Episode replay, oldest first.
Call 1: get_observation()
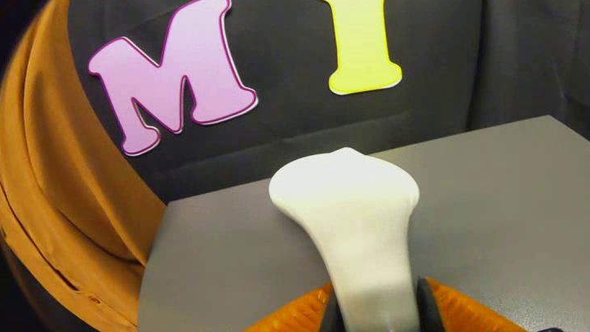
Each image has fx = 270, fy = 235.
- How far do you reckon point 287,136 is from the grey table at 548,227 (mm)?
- 571 millimetres
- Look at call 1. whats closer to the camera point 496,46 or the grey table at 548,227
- the grey table at 548,227
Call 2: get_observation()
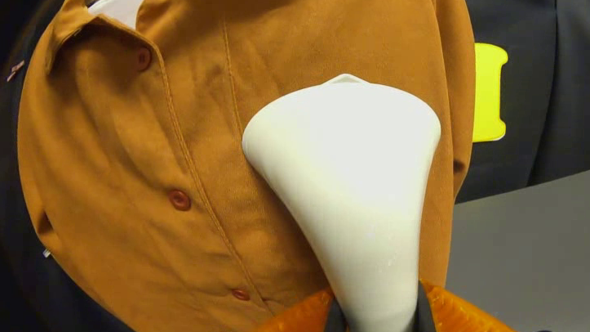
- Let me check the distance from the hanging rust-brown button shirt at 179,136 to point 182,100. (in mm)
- 22 millimetres
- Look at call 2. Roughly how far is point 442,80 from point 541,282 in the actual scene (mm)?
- 226 millimetres
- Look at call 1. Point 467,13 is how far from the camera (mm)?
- 473 millimetres
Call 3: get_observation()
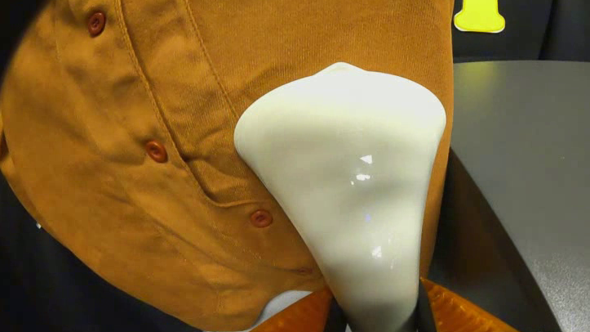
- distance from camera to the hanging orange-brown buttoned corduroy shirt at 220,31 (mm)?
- 100 millimetres
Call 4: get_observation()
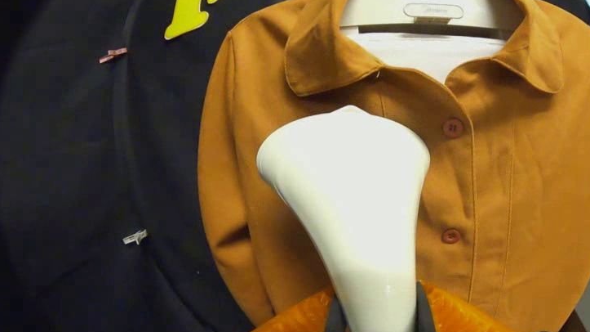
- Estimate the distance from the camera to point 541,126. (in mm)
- 134 millimetres
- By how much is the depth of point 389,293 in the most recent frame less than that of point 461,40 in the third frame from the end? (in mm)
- 25 millimetres
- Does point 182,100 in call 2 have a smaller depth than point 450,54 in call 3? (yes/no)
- no
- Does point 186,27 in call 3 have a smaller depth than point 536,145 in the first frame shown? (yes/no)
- yes
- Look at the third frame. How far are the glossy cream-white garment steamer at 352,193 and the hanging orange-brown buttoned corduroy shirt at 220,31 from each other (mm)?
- 102 millimetres
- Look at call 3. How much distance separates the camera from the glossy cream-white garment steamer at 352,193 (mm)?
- 113 millimetres
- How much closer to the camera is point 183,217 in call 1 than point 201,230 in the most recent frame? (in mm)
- 503 millimetres
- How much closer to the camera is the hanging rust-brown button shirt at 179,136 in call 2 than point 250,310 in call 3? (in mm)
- 74 millimetres
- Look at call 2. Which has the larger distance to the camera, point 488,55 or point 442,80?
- point 488,55
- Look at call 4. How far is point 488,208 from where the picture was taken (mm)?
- 161 millimetres
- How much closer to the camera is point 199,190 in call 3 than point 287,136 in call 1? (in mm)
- 490 millimetres
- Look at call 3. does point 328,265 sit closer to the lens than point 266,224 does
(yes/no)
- yes
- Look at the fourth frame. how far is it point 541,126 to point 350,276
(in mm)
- 184 millimetres
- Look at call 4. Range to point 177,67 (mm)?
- 640 millimetres
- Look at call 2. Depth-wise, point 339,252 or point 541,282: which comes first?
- point 339,252
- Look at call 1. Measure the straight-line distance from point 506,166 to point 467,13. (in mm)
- 592 millimetres
